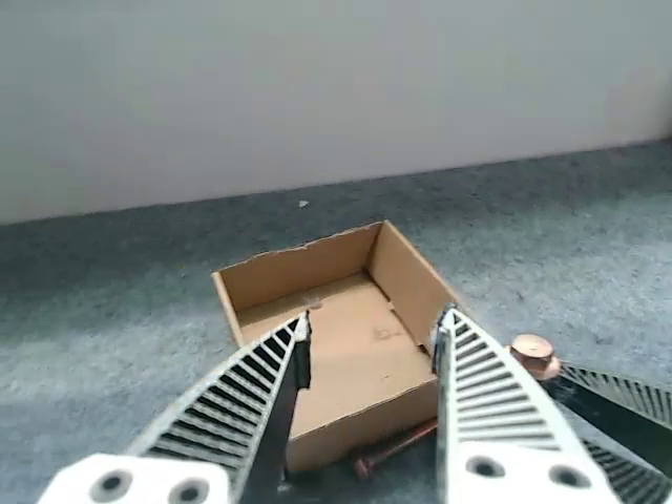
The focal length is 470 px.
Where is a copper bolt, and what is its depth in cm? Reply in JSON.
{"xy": [528, 349], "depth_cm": 17.3}
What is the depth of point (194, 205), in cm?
51.6
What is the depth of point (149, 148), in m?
0.477
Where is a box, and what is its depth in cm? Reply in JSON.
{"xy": [372, 293], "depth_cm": 40.9}
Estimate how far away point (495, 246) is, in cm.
45.4
